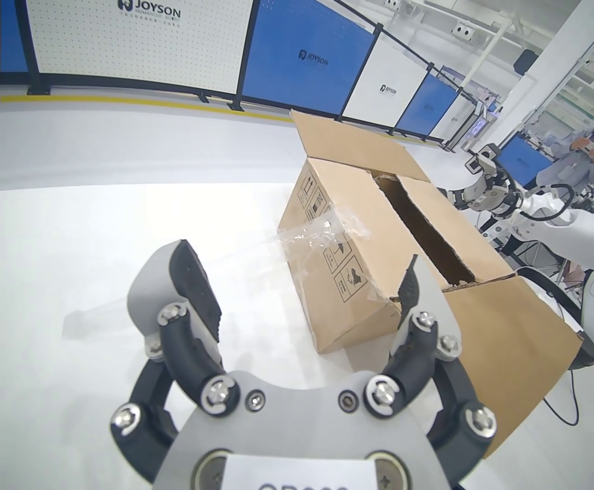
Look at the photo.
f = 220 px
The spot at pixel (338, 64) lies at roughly 2.37 m from the camera.
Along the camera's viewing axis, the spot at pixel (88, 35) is 1.26 m out.
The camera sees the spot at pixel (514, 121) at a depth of 4.75 m.
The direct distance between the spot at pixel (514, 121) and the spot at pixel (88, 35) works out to 7.45 m.
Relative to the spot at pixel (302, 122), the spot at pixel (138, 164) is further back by 0.87 m.
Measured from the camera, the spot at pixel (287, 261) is 0.39 m away.
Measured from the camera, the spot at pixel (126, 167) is 1.19 m away.
